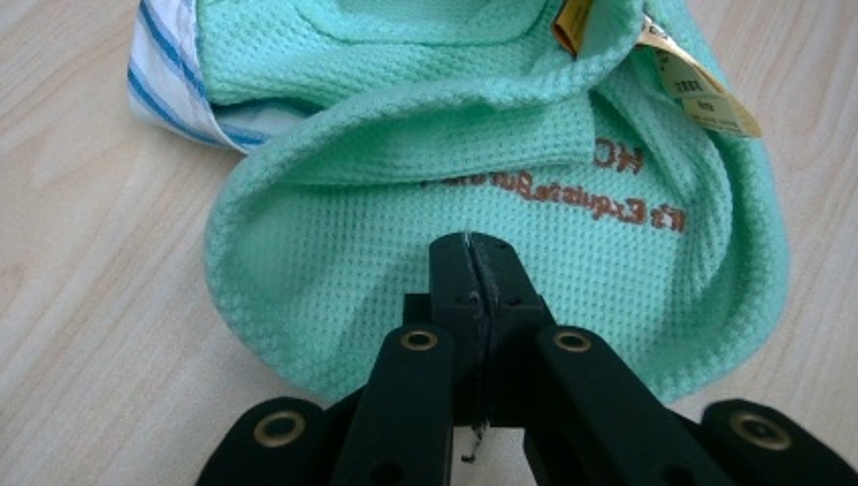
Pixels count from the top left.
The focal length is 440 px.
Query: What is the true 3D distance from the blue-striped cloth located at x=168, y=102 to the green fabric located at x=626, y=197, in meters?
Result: 0.121 m
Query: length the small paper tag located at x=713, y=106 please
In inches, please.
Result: 1.2 in
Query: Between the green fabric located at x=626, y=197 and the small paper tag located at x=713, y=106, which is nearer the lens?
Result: the small paper tag
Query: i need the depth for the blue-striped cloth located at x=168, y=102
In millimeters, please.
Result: 109 mm
